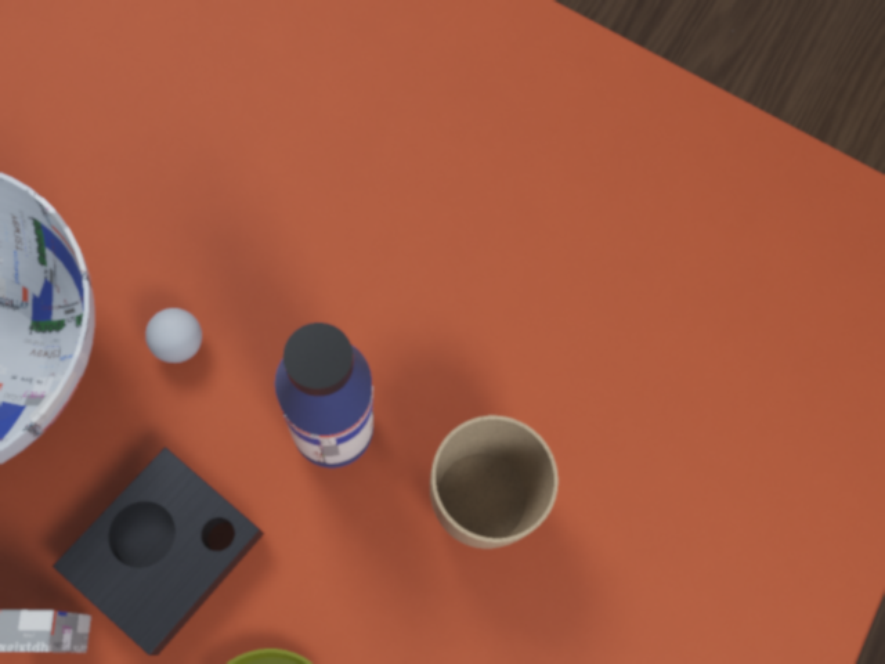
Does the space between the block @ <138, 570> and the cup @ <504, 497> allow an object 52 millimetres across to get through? Yes
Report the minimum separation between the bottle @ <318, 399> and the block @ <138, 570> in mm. 45 millimetres
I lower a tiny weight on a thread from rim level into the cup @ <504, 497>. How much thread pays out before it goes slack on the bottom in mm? 64 millimetres
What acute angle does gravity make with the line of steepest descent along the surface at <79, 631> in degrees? 0 degrees
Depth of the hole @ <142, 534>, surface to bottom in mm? 14 millimetres
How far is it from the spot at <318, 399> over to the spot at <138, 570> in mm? 152 millimetres
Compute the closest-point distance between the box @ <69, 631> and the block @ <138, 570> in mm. 8 millimetres
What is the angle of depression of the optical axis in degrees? 71 degrees
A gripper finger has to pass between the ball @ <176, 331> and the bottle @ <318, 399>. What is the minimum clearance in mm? 64 millimetres
